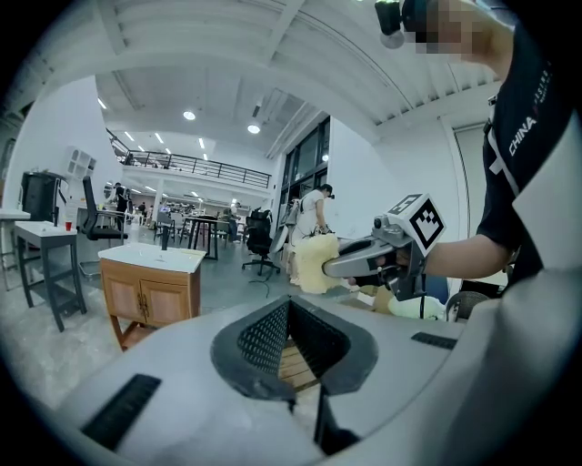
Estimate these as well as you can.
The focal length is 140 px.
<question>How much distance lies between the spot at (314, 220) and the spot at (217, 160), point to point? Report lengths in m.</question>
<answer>6.52</answer>
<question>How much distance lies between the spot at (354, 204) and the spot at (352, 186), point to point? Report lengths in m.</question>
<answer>0.36</answer>
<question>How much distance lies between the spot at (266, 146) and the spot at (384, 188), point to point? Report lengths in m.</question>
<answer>6.50</answer>
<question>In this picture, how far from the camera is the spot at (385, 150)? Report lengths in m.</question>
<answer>1.68</answer>
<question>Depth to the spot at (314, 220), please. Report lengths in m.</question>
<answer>1.86</answer>
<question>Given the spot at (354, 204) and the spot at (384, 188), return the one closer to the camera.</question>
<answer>spot at (384, 188)</answer>
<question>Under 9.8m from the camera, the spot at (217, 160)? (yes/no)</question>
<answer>Yes</answer>
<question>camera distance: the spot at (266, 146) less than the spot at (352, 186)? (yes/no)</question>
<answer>No</answer>
